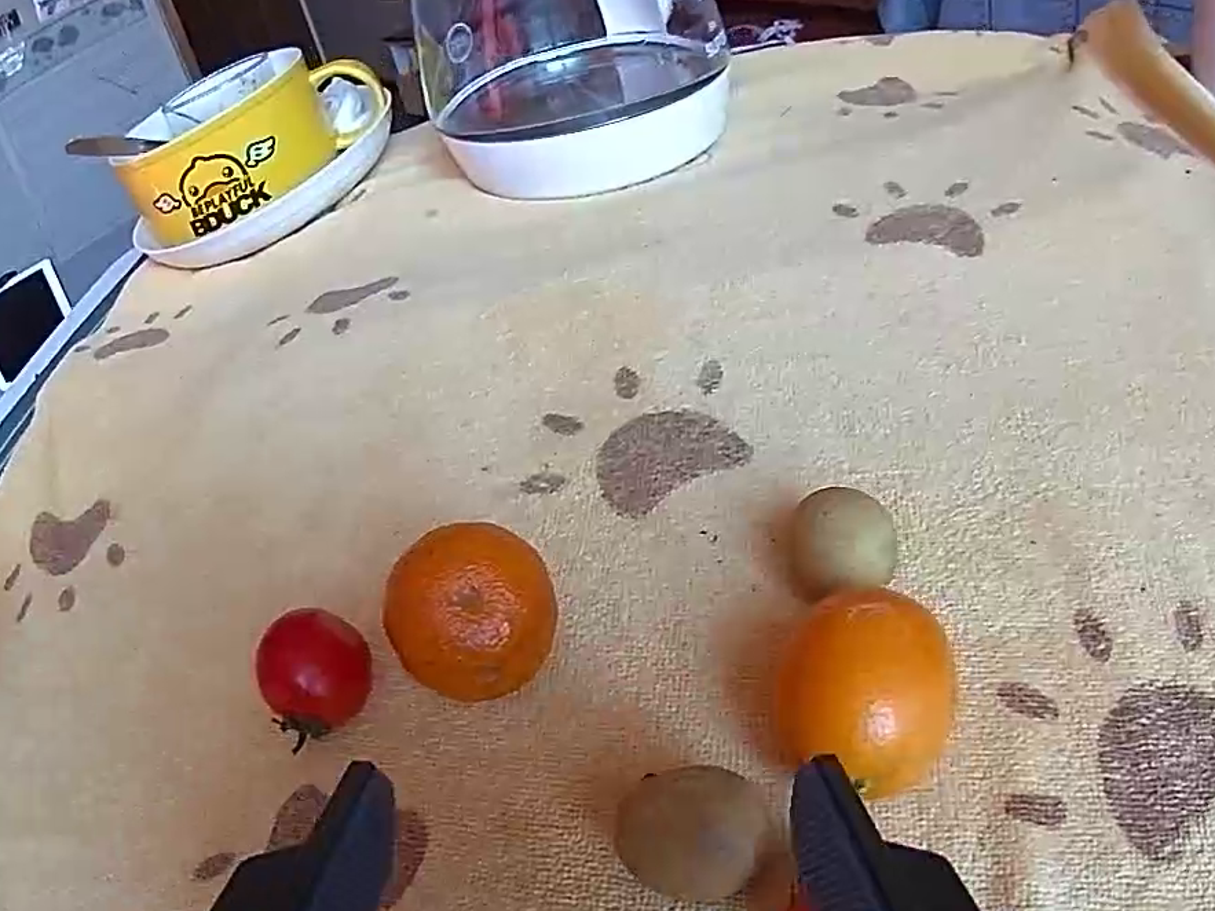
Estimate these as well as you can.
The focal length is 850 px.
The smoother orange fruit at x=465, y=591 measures 4 cm across.
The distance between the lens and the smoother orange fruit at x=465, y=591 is 18 cm.
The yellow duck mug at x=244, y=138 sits 39 cm from the camera.
